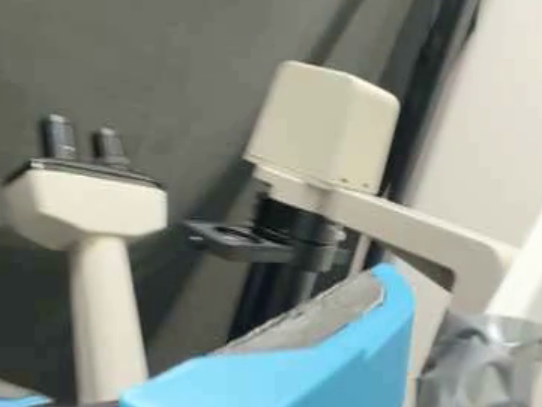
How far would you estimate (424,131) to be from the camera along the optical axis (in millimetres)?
1100

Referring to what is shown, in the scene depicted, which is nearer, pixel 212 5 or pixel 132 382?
pixel 132 382

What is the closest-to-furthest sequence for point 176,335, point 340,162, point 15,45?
point 340,162 < point 15,45 < point 176,335

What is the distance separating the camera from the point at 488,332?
0.989ft

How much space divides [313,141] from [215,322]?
0.68 metres

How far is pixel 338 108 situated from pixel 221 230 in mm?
97

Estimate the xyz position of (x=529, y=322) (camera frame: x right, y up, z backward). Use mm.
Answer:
(117, -54, -303)

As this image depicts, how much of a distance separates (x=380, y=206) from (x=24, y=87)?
1.474ft

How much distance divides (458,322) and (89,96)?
52.5 centimetres

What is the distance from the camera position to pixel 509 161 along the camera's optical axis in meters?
1.01

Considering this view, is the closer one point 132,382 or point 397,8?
point 132,382

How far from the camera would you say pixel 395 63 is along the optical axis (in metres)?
1.06

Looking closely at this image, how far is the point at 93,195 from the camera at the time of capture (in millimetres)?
554

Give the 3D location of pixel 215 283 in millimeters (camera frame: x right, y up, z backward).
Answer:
(-81, -116, -988)

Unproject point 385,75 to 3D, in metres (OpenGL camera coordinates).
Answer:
(0.179, 0.200, -1.055)

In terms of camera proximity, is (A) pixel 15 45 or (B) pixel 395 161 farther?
(B) pixel 395 161

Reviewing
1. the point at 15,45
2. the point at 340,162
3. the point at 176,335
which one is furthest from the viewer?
the point at 176,335

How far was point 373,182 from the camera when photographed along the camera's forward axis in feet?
1.35

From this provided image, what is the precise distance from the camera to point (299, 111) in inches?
15.67

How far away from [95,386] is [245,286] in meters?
0.17

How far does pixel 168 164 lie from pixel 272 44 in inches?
8.19

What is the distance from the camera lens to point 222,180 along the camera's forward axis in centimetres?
89.7

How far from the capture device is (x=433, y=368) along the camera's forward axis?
32.0 centimetres
